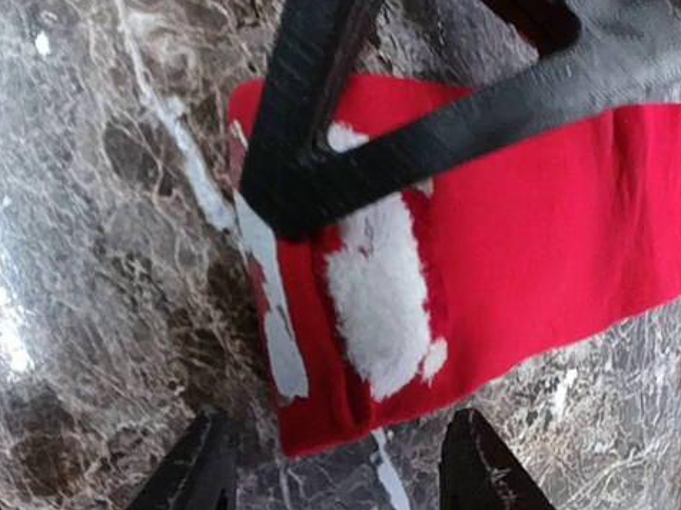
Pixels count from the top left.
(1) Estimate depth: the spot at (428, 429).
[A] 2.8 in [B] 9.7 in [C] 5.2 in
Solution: [C]
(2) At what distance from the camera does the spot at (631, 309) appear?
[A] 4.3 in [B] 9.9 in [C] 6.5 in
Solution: [C]
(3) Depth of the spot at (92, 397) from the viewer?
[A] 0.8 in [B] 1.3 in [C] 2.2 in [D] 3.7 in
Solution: [D]
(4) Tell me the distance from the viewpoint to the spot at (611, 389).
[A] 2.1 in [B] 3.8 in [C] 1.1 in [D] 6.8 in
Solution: [D]
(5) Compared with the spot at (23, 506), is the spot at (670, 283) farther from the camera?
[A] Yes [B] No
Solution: [A]
